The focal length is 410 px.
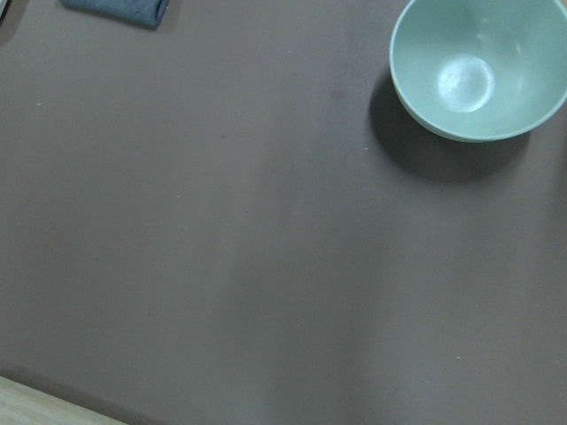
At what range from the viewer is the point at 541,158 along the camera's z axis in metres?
0.342

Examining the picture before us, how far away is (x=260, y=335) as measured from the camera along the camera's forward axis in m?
0.359

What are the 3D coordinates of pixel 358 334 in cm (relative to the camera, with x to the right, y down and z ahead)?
(6.2, 10.4, 34.7)

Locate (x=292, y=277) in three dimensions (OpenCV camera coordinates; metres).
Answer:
(0.007, 0.059, 0.360)

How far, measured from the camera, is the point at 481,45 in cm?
34.9

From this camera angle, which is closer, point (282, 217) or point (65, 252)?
point (282, 217)

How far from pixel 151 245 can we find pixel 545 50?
0.369 metres

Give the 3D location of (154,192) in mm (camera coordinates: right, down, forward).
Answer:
(-123, -18, 389)

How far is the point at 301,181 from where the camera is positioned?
0.369 meters

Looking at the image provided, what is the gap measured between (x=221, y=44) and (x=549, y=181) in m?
0.317

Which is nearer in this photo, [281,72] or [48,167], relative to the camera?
[281,72]

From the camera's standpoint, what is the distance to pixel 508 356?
328 mm

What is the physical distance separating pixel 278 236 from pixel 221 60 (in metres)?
0.179

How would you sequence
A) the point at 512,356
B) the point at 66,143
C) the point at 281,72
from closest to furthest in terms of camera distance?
1. the point at 512,356
2. the point at 281,72
3. the point at 66,143

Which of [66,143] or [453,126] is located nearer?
[453,126]

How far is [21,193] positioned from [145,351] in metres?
0.204

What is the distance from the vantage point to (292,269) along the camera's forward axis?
1.185 feet

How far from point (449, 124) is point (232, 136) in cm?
19.1

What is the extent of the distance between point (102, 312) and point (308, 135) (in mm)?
253

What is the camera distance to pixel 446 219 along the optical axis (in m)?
0.347

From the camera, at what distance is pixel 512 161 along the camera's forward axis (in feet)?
1.131

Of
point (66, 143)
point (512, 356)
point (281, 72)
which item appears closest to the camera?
point (512, 356)

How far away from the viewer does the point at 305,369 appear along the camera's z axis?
350 mm
